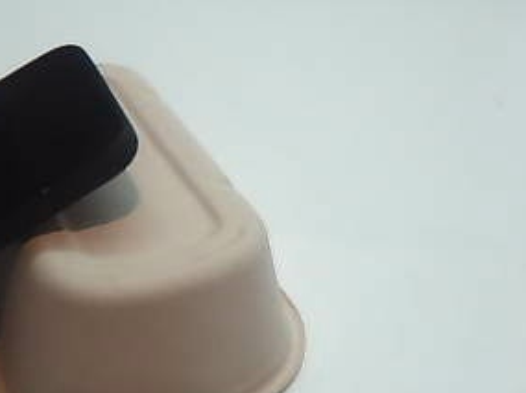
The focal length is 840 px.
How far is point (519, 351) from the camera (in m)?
0.306
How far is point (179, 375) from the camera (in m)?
0.266
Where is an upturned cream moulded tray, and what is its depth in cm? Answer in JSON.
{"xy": [144, 292], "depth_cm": 25.6}
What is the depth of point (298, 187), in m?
0.390
